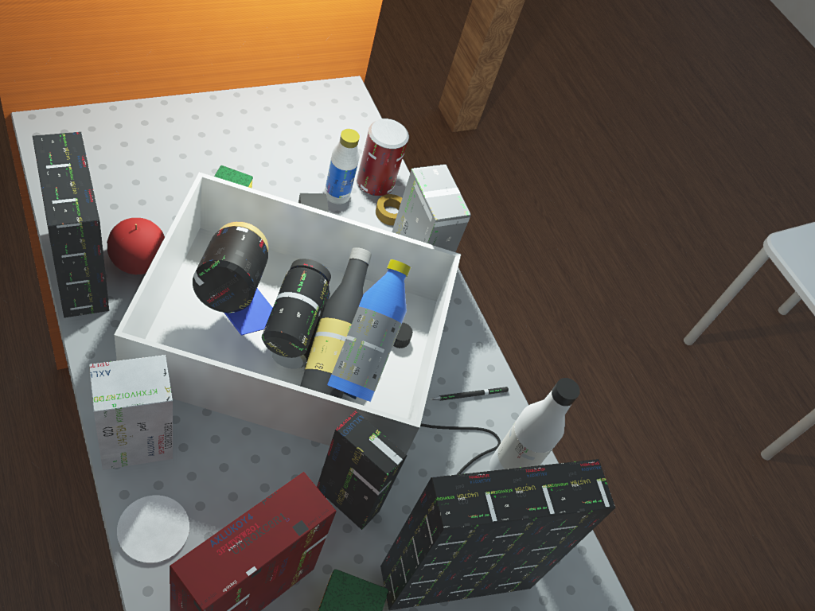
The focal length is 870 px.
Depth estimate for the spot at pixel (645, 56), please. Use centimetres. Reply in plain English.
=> Estimated at 330 cm.
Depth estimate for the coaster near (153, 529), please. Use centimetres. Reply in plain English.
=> Estimated at 108 cm.
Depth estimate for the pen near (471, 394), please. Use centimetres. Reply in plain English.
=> Estimated at 129 cm.
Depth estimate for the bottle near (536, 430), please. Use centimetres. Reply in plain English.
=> Estimated at 110 cm.
